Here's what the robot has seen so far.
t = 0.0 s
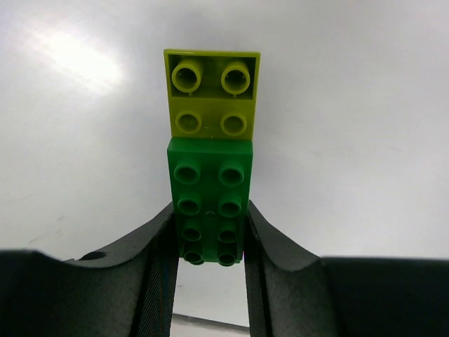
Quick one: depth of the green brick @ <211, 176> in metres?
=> approximately 0.107 metres
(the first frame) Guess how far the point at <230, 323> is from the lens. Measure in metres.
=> approximately 0.346 metres
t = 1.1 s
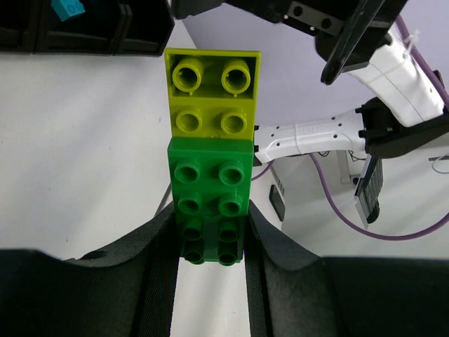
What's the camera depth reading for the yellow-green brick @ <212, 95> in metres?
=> approximately 0.097 metres
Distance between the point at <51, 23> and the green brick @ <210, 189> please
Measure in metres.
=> approximately 0.391 metres
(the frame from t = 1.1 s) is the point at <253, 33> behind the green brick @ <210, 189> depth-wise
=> yes
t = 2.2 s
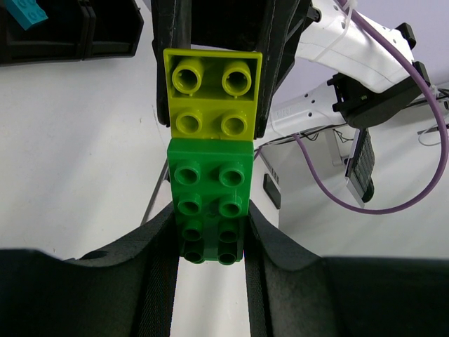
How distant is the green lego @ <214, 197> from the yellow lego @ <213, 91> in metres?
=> approximately 0.041 metres
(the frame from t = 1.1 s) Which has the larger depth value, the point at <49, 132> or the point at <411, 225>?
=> the point at <411, 225>
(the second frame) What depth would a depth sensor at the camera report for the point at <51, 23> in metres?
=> approximately 0.358 metres
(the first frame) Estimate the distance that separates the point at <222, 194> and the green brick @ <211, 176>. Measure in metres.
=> approximately 0.010 metres
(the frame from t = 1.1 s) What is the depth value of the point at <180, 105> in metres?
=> approximately 0.099 metres
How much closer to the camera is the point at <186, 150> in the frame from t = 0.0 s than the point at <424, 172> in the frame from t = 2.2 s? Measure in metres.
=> 1.009 metres
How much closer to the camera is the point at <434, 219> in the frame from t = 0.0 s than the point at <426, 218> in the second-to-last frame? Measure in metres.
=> 0.892 metres
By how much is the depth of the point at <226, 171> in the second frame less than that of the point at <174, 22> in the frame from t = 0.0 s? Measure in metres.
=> 0.060 metres
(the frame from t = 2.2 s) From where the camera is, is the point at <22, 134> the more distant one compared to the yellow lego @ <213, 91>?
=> yes
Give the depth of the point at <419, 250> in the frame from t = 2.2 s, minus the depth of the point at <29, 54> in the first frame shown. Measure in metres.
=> 1.388 metres
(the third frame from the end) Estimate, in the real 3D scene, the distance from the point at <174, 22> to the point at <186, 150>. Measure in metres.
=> approximately 0.103 metres
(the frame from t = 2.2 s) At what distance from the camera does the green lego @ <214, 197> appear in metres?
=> approximately 0.111 metres
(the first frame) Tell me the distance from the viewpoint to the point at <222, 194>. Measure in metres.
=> approximately 0.112 metres
